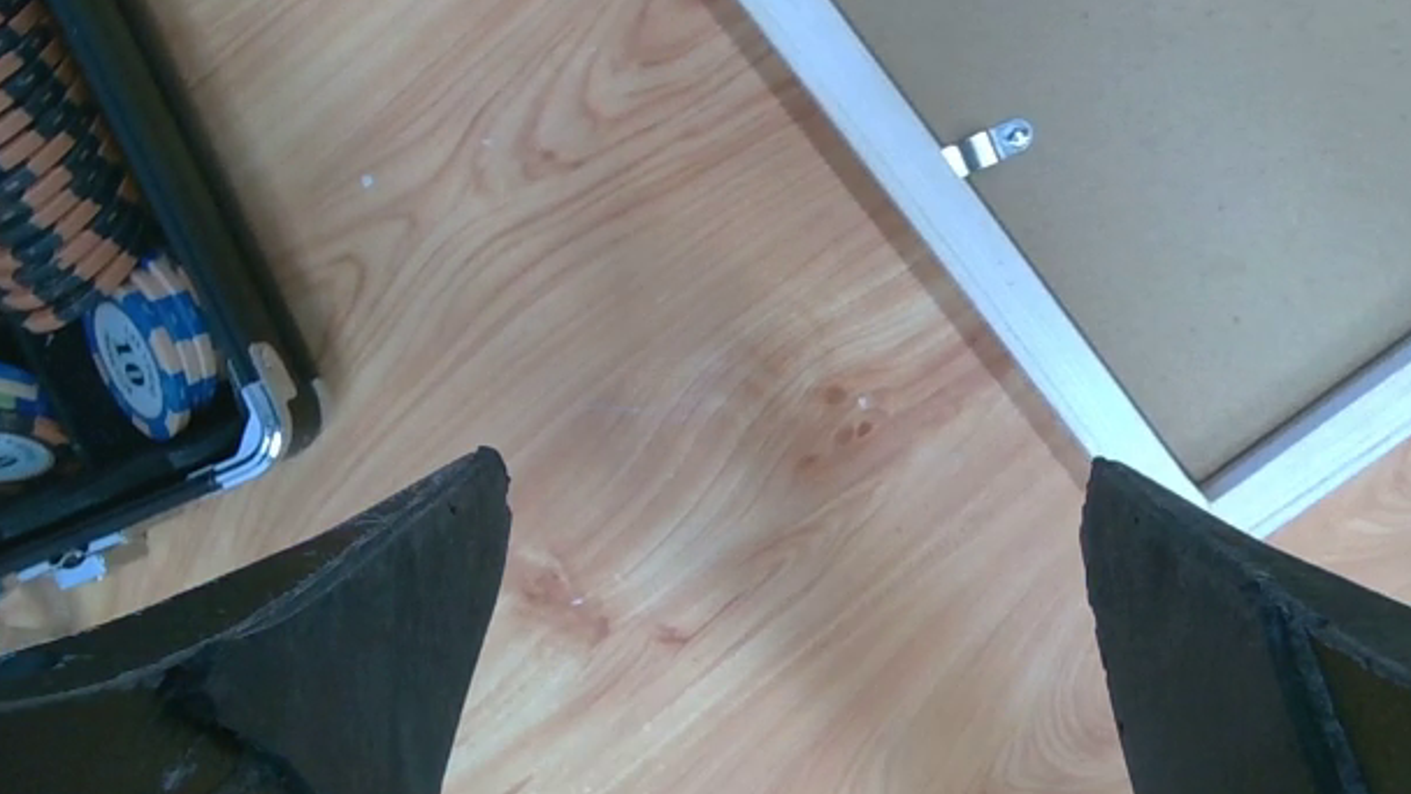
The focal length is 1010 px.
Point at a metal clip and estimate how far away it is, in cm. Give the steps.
Pixel: (1003, 140)
Edge pixels: (950, 164), (1031, 129)
Span in pixels = √((1031 − 950)² + (164 − 129)²) = 88 px
Actual span ≈ 2.2 cm
Depth = focal length × actual span ÷ span in pixels = 1010 × 2.2 ÷ 88 = 25.2 cm
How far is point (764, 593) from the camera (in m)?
0.265
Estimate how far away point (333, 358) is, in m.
0.256
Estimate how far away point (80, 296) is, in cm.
21.4
